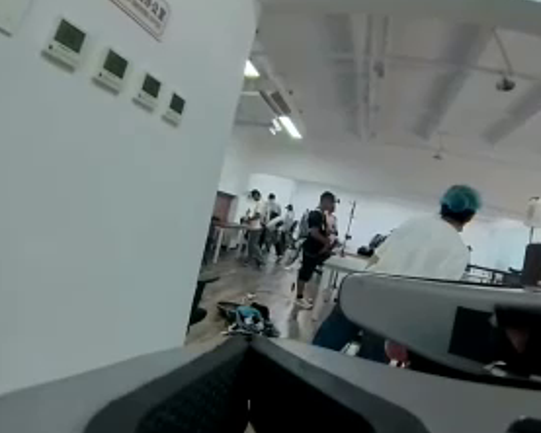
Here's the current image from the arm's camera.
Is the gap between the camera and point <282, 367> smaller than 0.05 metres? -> no
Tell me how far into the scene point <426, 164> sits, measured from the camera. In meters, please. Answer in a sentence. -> Point <426, 164> appears at a camera distance of 4.71 metres.
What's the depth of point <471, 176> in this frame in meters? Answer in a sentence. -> The image puts point <471, 176> at a depth of 4.58 metres.
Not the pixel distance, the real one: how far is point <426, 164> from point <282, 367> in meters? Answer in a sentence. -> As the crow flies, point <426, 164> to point <282, 367> is 5.41 metres.
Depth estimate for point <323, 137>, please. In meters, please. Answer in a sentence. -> Point <323, 137> is at a depth of 4.97 metres.
